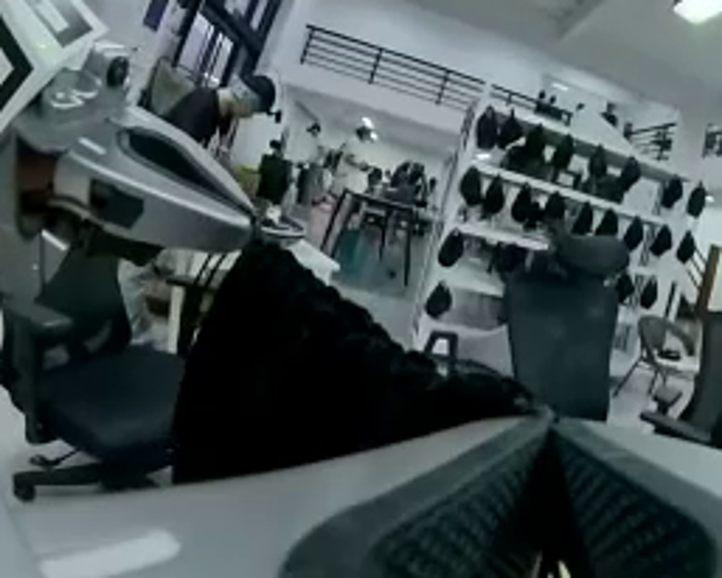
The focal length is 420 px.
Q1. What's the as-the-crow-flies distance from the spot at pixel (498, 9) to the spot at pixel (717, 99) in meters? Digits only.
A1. 2.25

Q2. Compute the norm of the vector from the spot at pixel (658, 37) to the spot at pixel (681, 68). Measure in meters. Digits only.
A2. 0.55

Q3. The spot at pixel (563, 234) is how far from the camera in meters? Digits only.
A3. 1.10

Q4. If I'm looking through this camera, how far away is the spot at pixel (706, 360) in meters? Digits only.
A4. 1.38

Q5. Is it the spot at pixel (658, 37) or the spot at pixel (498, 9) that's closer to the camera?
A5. spot at pixel (658, 37)

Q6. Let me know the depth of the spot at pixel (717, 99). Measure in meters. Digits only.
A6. 2.63

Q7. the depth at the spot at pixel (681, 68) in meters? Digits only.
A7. 2.61

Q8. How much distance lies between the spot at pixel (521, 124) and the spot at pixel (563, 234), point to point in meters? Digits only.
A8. 1.78

